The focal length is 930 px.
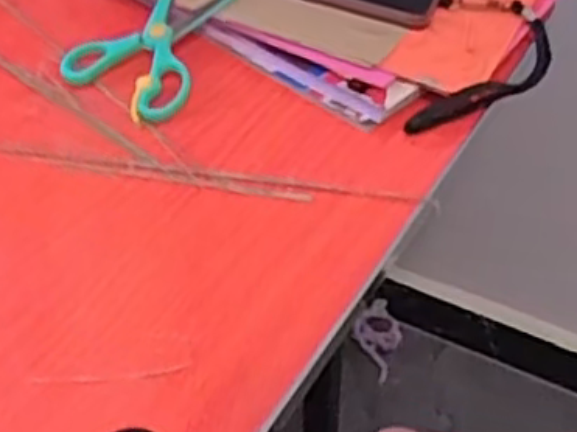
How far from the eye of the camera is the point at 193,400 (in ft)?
1.39

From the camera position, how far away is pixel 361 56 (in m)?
0.58

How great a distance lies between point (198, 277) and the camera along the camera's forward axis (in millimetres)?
479

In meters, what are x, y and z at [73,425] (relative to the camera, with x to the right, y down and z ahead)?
(-0.093, 0.092, 0.411)

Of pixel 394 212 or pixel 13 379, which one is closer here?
pixel 13 379

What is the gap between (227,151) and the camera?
1.767ft

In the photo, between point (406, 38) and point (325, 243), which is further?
point (406, 38)

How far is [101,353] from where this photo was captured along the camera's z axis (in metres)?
0.44

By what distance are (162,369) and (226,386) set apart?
32 mm

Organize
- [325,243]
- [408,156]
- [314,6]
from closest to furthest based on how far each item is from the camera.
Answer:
[325,243]
[408,156]
[314,6]

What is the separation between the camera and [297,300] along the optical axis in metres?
0.47

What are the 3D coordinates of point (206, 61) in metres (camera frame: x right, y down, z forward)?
(-0.052, -0.098, 0.606)

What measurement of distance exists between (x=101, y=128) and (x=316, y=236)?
0.488ft

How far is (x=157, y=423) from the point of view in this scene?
1.353 ft

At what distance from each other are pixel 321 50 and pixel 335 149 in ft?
0.27

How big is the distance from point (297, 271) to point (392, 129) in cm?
12.7

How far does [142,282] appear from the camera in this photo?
0.47 meters

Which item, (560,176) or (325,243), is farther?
(560,176)

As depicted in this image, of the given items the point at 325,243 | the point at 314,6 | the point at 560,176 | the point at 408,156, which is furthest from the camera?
the point at 560,176

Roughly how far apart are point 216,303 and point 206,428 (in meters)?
0.08

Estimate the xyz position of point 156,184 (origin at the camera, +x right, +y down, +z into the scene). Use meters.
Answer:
(-0.072, -0.017, 0.525)

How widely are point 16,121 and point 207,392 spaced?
227 millimetres

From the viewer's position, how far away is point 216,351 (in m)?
0.44
